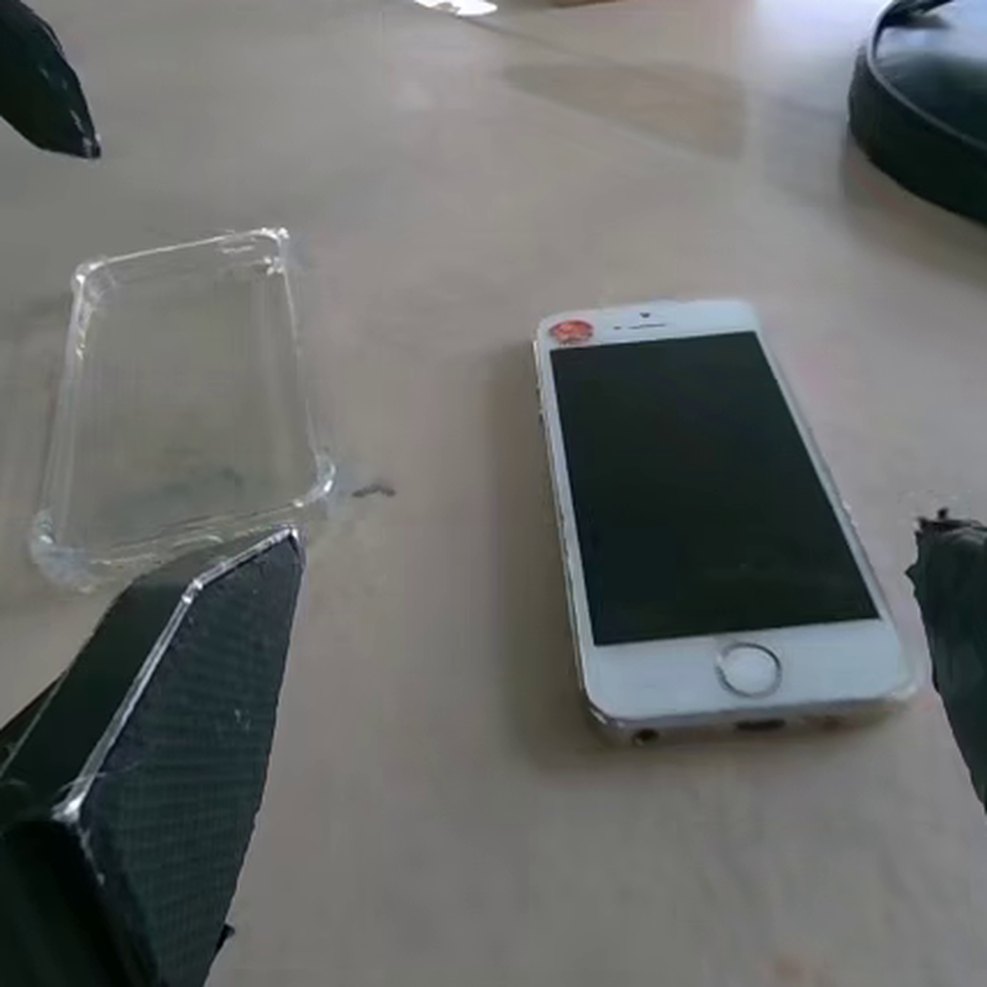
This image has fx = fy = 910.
Operator: Estimate the camera's range to the white smartphone. A rough figure will do.
Robot: About 0.16 meters from the camera.
Operator: What gripper opening do I need for the white smartphone? A rough figure will do.
Robot: I'd say 0.06 meters.
